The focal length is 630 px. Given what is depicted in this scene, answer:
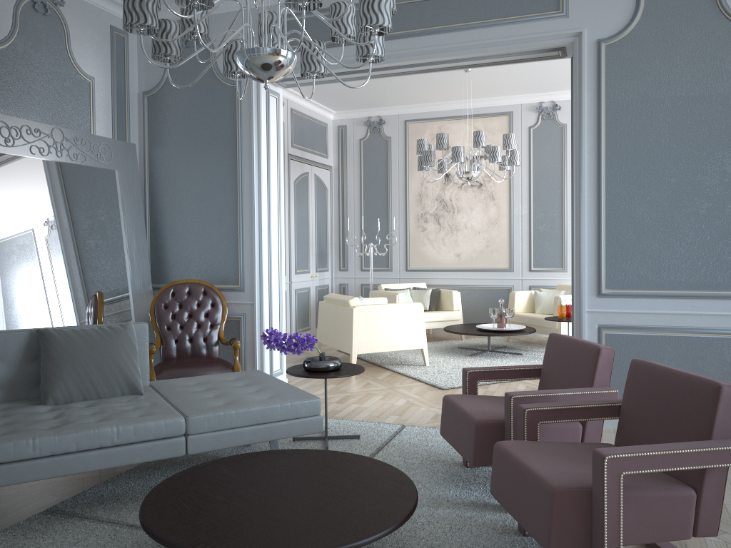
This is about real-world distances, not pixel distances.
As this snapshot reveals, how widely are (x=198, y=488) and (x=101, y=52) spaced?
3.32 metres

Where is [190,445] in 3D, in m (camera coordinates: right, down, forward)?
(-0.69, 0.72, 2.51)

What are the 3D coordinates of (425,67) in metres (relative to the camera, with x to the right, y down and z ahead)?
(0.38, -1.26, 4.06)

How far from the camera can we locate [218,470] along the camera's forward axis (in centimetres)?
226

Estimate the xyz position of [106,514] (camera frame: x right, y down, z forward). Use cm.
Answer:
(-100, 97, 244)

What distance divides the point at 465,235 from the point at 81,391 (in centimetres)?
539

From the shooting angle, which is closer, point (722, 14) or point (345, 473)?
point (345, 473)

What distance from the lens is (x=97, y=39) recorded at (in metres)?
4.24

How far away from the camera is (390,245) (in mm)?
7800

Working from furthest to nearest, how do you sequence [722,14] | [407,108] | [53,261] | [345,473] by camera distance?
[407,108], [53,261], [722,14], [345,473]

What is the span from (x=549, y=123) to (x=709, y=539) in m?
5.60

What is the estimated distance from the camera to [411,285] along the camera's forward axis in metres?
7.29

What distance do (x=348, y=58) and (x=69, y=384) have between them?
254cm

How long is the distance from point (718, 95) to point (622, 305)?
1217 mm

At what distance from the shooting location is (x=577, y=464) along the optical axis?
6.40 feet

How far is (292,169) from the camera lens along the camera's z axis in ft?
22.9

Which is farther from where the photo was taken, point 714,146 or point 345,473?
point 714,146

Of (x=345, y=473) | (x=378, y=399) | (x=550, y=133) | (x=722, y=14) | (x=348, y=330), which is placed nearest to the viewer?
(x=345, y=473)

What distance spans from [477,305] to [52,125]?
5.03 metres

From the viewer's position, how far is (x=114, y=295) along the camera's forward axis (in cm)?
417

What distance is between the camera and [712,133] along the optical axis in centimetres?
336

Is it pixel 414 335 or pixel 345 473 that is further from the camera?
pixel 414 335

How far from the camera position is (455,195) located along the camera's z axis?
7.51 m
